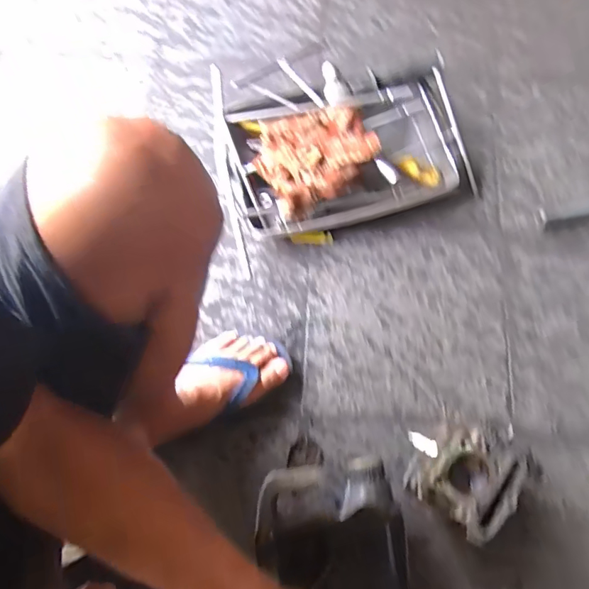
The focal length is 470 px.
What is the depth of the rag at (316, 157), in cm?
72.2
